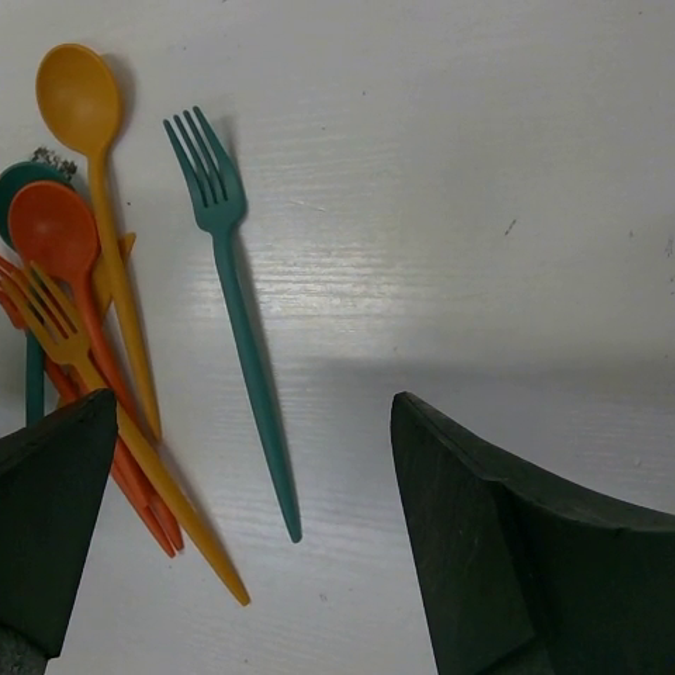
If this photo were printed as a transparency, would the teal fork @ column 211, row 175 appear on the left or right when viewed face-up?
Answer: left
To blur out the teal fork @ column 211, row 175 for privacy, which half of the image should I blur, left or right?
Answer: left
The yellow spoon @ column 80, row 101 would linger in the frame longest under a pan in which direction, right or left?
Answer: left
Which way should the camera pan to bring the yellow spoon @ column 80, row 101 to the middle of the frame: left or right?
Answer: left
